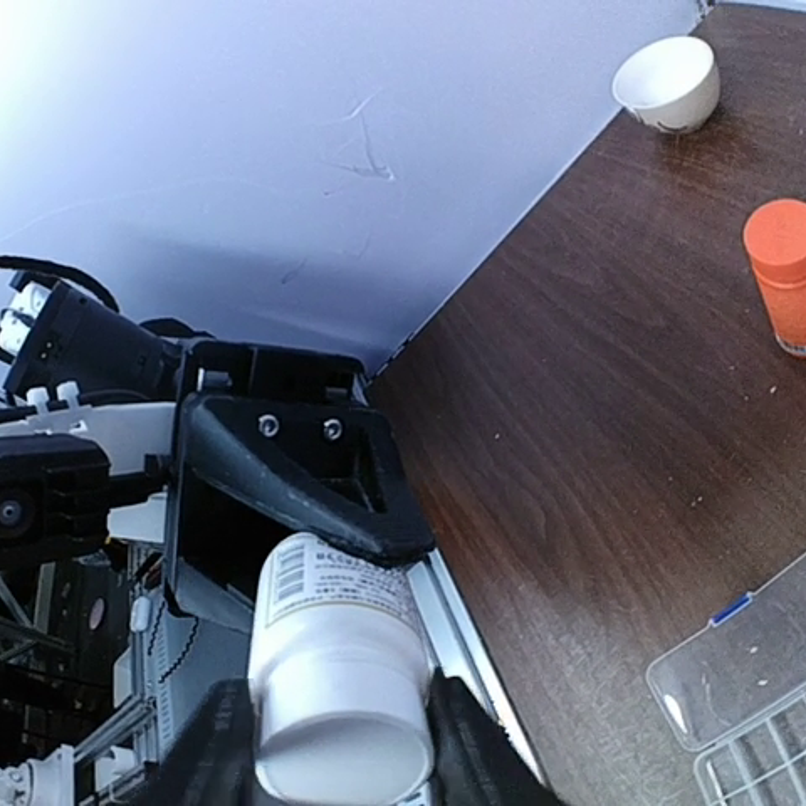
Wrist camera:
What is the distance between the camera and the white bottle at (340, 667)?
1: 5 centimetres
2: 15 centimetres
3: 27 centimetres
4: 8 centimetres
4: 8 centimetres
